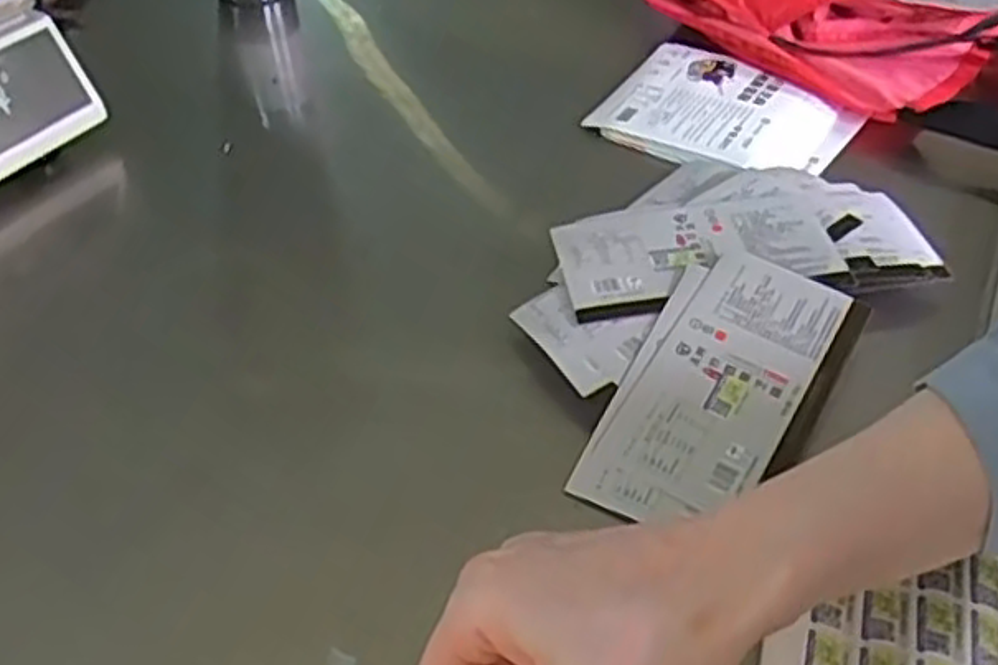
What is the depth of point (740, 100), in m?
0.69
